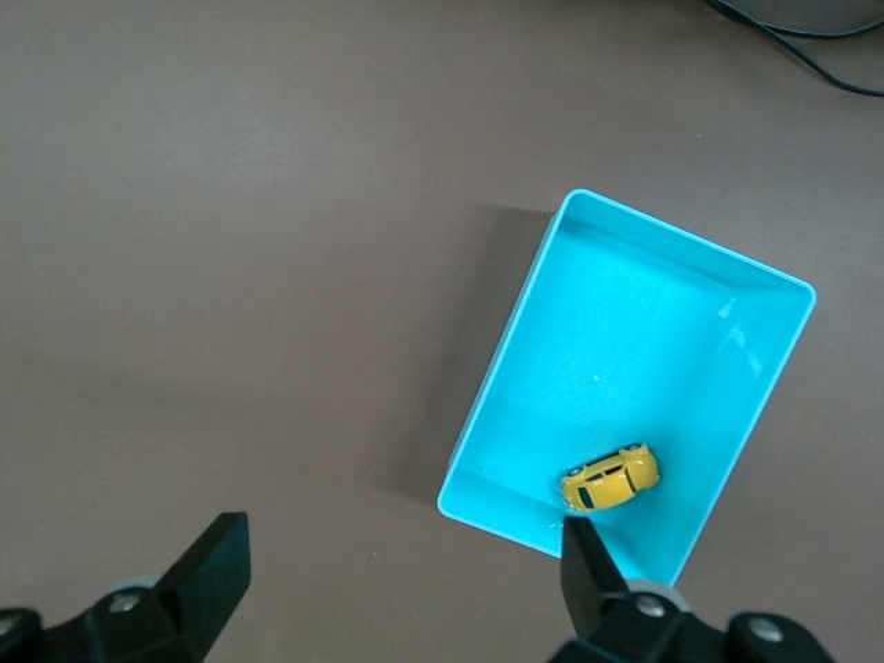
In the real world, how long is the car?
Options: 6.7 cm | 16.7 cm | 10.6 cm
Answer:
10.6 cm
Check whether the car measures more than 10 cm from side to side.
Options: Yes | No
Answer:
No
Any idea how far the car @ (600, 484) is from the turquoise bin @ (649, 334)?
Options: 32.8 cm | 126.1 cm | 64.3 cm | 16.7 cm
Answer:
16.7 cm
